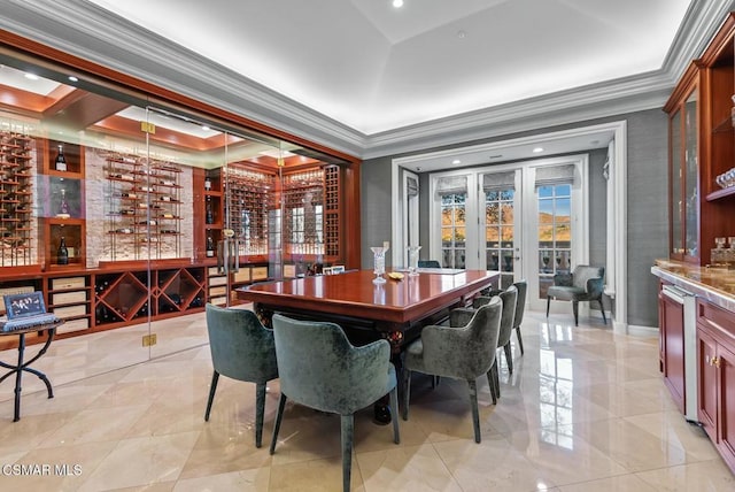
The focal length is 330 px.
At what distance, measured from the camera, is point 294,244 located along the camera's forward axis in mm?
5910

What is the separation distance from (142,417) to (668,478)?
2891 millimetres

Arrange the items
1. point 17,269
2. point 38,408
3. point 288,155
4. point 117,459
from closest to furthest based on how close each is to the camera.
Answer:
point 117,459 → point 38,408 → point 17,269 → point 288,155

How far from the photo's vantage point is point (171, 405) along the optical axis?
2312 mm

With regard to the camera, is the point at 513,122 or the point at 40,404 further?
the point at 513,122

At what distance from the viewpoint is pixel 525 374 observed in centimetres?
276

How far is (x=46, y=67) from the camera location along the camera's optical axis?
8.44ft

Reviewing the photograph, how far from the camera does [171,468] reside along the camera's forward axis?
164 cm

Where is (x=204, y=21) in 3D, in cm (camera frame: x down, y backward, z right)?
(-191, -284, -138)

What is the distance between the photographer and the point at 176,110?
3400 millimetres

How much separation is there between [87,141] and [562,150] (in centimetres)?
655

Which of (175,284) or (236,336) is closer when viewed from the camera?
(236,336)

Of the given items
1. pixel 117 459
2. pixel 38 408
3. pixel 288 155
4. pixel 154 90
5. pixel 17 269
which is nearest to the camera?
pixel 117 459

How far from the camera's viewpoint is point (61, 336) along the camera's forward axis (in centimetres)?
395

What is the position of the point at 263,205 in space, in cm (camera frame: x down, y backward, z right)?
(-73, -599, -186)

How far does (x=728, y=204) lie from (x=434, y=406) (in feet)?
8.94

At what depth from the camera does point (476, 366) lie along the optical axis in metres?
1.86

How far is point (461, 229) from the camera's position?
6.07 meters

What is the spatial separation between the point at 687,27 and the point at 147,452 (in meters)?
4.76

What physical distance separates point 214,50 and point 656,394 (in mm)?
4680

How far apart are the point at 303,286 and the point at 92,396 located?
5.87ft

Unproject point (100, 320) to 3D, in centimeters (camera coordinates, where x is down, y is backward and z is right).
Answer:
(98, -444, -355)

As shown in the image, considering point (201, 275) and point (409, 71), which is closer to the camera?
point (409, 71)
